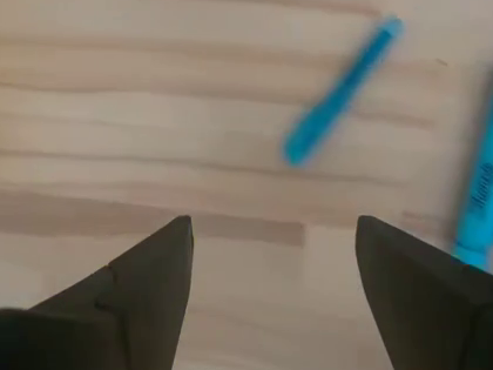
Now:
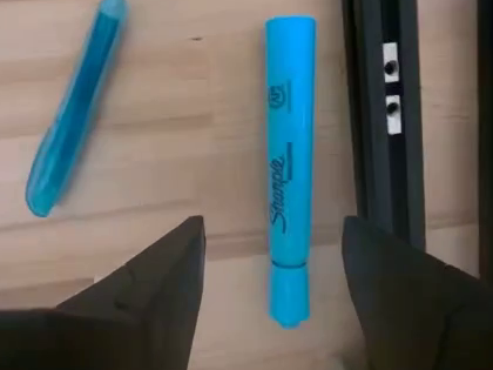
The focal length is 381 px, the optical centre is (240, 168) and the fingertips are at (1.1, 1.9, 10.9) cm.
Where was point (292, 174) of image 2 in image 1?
out of view
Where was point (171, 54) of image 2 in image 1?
[420, 69]
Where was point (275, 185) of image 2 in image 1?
[482, 183]
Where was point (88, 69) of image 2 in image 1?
[362, 69]
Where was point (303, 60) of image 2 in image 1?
out of view
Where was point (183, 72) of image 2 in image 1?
[425, 84]
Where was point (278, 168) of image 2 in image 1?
[490, 171]
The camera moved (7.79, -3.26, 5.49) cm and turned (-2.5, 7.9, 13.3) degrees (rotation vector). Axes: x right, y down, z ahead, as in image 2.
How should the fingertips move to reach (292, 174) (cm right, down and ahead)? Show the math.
Match in image 1: out of view, so can't triangulate
Estimated depth ≈ 14.4 cm
Right of the camera = (x - centre x) * depth / focal length = (292 - 240) * 14.4 / 381 = 2.0 cm
Down from the camera = (y - centre y) * depth / focal length = (174 - 168) * 14.4 / 381 = 0.2 cm
From the fingertips = (right, down, depth) - fingertips = (2.0, 0.2, 14.4) - (1.1, 1.9, 10.9) = (0.9, -1.7, 3.5) cm
Is that point where the fingertips would close? no
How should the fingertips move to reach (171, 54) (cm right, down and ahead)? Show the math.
Match in image 1: (420, 69)
Lens distortion: small
Without the rotation = (420, 69) rotated by (2.5, -7.9, -13.3) degrees = (334, 25)
Shift in x = 334 - 171 = 163 px
Pixels from centre = 334 - 240 = 94 px
Depth = (focal length * move right - pixels from centre * move ahead) / shift = (381 * 7.79 - 94 * 5.49) / 163 = (2967.99 - 516.06) / 163 = 2451.93 / 163 = 15.0 cm
Right of the camera = (x - centre x) * depth / focal length = (171 - 240) * 15.0 / 381 = -2.7 cm
Down from the camera = (y - centre y) * depth / focal length = (54 - 168) * 15.0 / 381 = -4.5 cm
From the fingertips = (right, down, depth) - fingertips = (-2.7, -4.5, 15.0) - (1.1, 1.9, 10.9) = (-3.8, -6.4, 4.1) cm
Is that point where the fingertips would close? no
